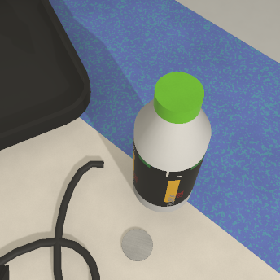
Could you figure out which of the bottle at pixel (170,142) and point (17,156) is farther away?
Farther: point (17,156)
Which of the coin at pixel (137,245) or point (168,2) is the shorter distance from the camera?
I'd say the coin at pixel (137,245).
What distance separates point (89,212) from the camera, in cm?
Maybe 36 cm.
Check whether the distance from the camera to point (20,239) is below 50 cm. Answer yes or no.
Yes.
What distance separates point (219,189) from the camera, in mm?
370 mm.
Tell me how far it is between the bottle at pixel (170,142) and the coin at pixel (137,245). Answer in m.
Around 0.12 m.
